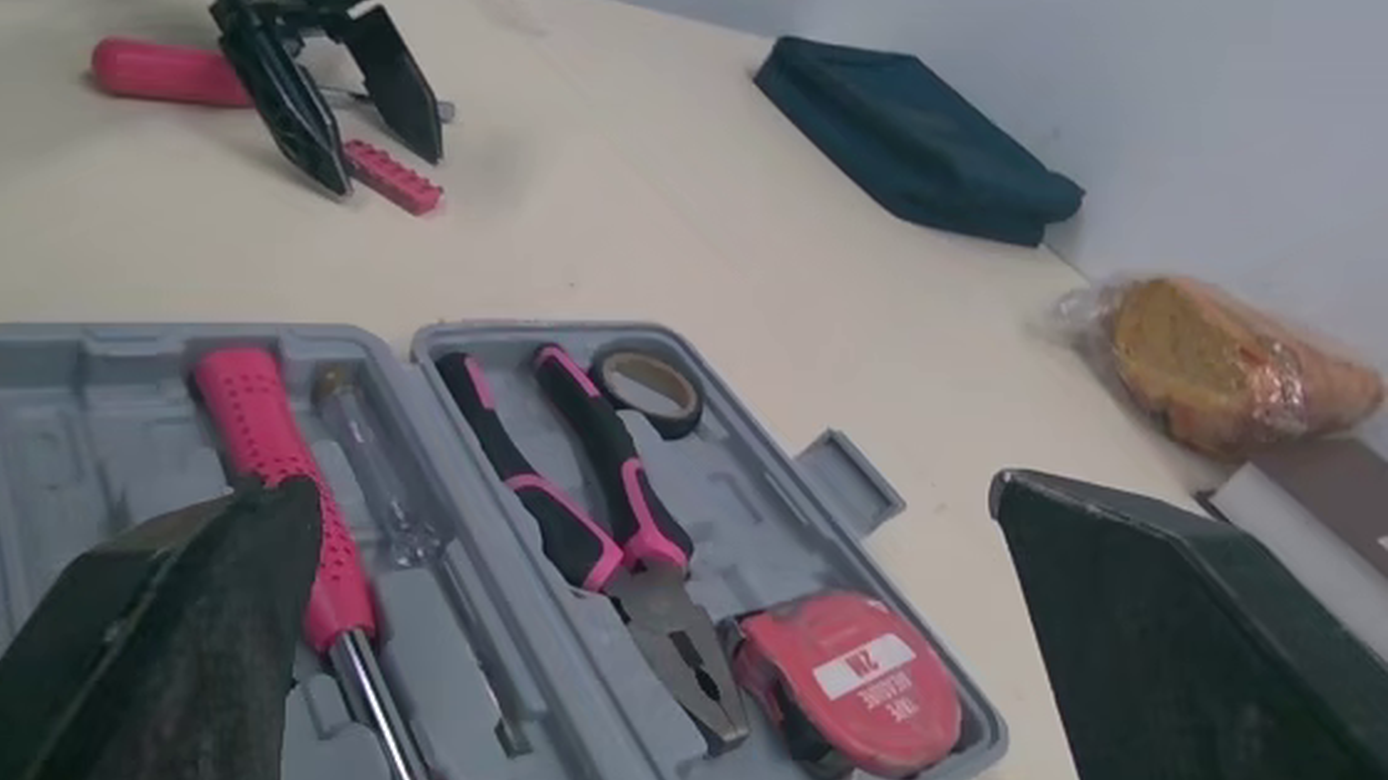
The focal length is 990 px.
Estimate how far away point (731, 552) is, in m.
0.321
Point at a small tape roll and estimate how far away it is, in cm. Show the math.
Position in the image: (646, 383)
Edge pixels: (599, 353), (699, 419)
Span in the image = √((699 - 599)² + (419 - 353)²) = 120 px
Physical span ≈ 4.5 cm
Distance from the camera = focal length × physical span / span in the image = 990 × 4.5 / 120 = 37.1 cm
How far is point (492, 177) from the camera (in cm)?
49.8
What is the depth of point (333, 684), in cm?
23.0
